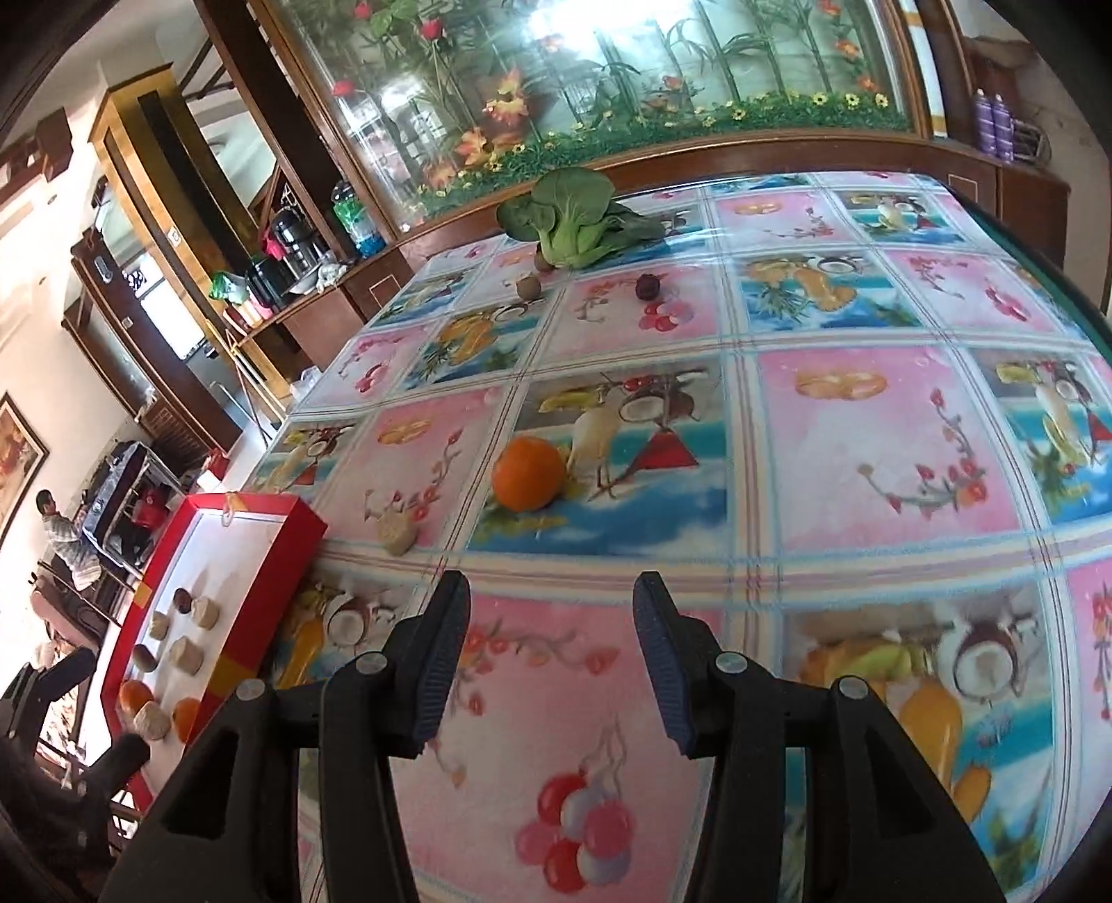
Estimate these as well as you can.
Which one is closer to the lens, the leafy green vegetable seen at (577, 221) or the orange seen at (527, 478), in this image?
Answer: The orange, I think.
Determine the physical width of the orange seen at (527, 478). In centimeters, please.
Answer: 3.1 centimeters
